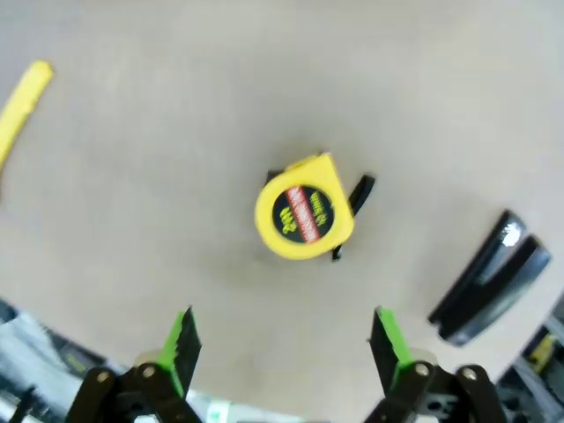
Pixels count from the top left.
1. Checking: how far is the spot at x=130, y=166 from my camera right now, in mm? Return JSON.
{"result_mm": 202}
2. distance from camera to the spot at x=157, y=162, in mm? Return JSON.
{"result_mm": 202}
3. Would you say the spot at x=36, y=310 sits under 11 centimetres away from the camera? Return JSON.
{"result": false}
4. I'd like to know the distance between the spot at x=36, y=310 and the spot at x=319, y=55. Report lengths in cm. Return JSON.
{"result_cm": 34}
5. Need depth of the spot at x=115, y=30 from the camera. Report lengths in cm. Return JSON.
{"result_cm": 17}
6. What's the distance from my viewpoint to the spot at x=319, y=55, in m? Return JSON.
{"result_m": 0.18}
